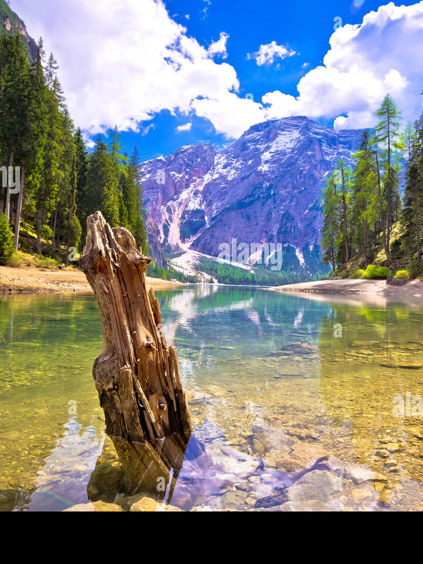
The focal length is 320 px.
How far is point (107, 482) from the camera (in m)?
2.721
